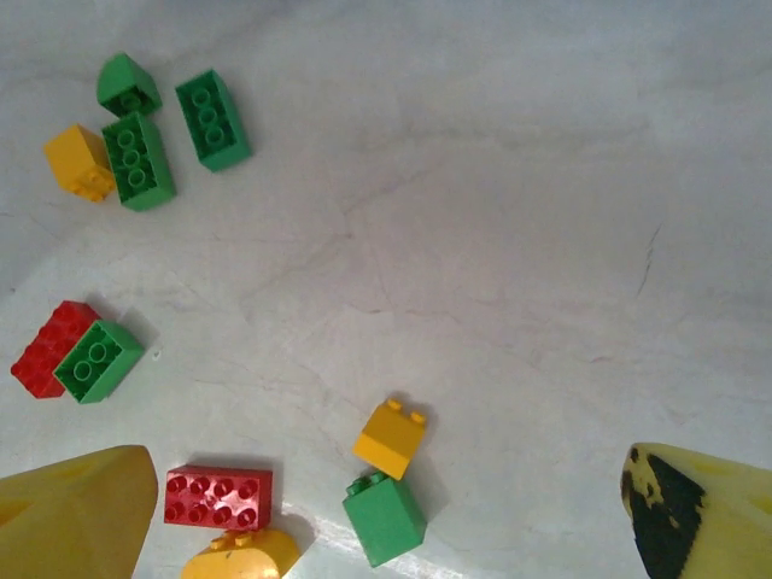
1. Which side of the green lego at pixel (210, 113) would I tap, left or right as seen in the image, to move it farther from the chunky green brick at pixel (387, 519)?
right
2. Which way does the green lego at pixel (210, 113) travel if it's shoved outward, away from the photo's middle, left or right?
left
